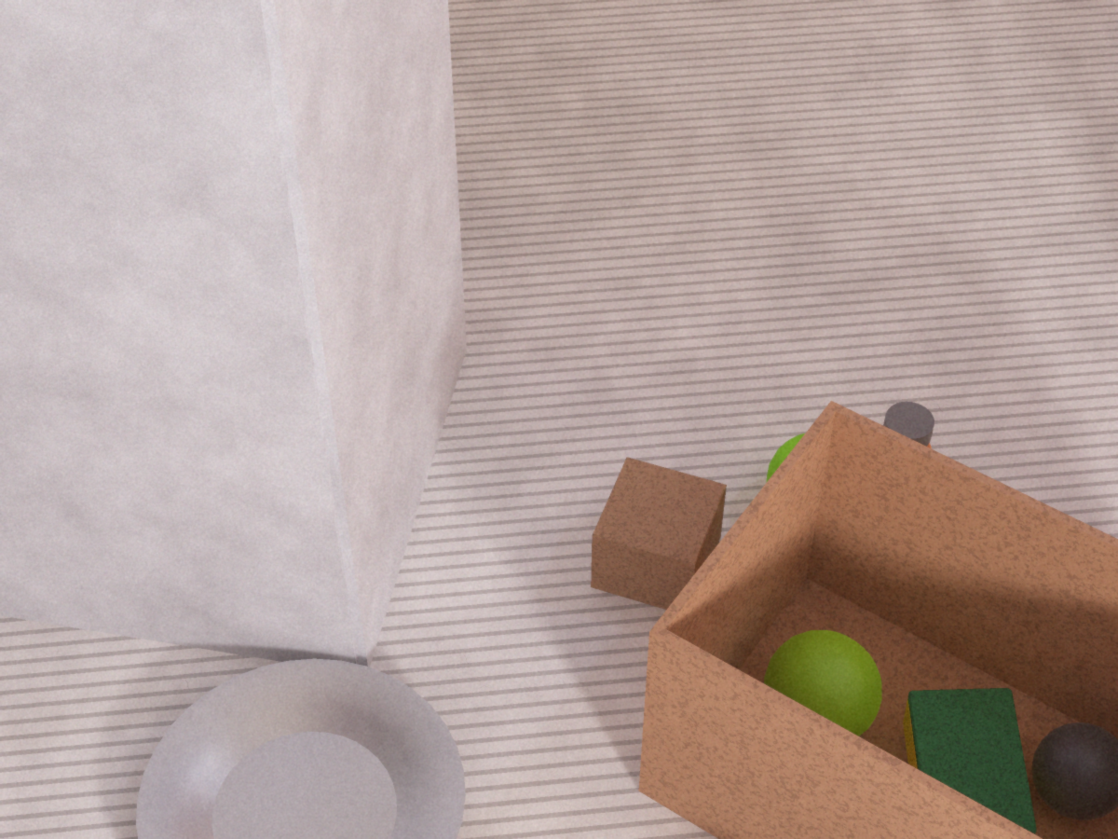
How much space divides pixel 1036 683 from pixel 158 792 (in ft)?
1.77

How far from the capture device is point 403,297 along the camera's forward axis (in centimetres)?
111.2

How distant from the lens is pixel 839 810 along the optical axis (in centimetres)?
98.6

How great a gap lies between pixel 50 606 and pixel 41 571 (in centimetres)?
3.8

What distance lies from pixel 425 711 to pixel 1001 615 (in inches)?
14.00

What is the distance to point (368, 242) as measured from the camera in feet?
3.29

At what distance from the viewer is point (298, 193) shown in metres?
0.86

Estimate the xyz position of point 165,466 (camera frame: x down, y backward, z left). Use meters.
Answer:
(0.027, -1.037, 0.222)

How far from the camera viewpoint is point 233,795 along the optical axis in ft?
3.62

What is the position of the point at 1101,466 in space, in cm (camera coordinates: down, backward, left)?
(3.3, -127.7, -37.7)

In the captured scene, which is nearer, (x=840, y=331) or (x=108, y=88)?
(x=108, y=88)

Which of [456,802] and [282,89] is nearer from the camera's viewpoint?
[282,89]

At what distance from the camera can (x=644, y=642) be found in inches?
46.49

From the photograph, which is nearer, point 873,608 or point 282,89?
point 282,89

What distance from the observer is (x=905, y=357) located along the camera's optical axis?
1344 millimetres

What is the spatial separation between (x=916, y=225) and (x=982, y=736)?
1.619 ft

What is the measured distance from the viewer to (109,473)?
105.2cm

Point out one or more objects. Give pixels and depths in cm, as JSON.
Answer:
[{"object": "ball", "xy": [1078, 771], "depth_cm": 105.8}, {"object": "box", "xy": [655, 532], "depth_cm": 116.6}]
